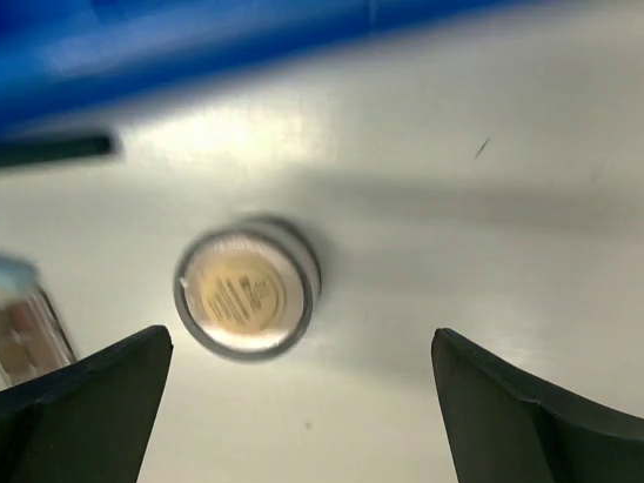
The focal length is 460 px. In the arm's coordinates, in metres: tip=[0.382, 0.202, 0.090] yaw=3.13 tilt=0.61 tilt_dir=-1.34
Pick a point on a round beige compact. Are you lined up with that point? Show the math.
Round beige compact: at (248, 279)
Going straight down, the gripper lands at: (331, 278)
Gap right in the image ≈ -0.032 m
Gap up in the image ≈ 0.006 m
Image right, in the arm's axes = (cos(yaw), sin(yaw)) = (cos(3.13), sin(3.13)) = (-1.000, 0.012)
Image up, in the arm's axes = (-sin(yaw), cos(yaw)) = (-0.012, -1.000)
Move = gap right × image right + gap up × image up = -0.032 × (-1.000, 0.012) + 0.006 × (-0.012, -1.000) = (0.032, -0.006) m
Target = tip + move = (0.382, 0.202) + (0.032, -0.006) = (0.414, 0.196) m
Length of the move = √(0.032² + (-0.006)²) = 0.033 m
Lined up (within 0.02 m)? 0.033 ≥ 0.02, so no
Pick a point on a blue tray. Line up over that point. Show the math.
Blue tray: at (13, 61)
Going straight down, the gripper lands at: (331, 278)
Gap right in the image ≈ -0.079 m
Gap up in the image ≈ 0.083 m
Image right, in the arm's axes = (cos(yaw), sin(yaw)) = (cos(3.13), sin(3.13)) = (-1.000, 0.012)
Image up, in the arm's axes = (-sin(yaw), cos(yaw)) = (-0.012, -1.000)
Move = gap right × image right + gap up × image up = -0.079 × (-1.000, 0.012) + 0.083 × (-0.012, -1.000) = (0.078, -0.084) m
Target = tip + move = (0.382, 0.202) + (0.078, -0.084) = (0.460, 0.118) m
Length of the move = √(0.078² + (-0.084)²) = 0.115 m
Lined up to begin with (within 0.02 m)? 0.115 ≥ 0.02, so no
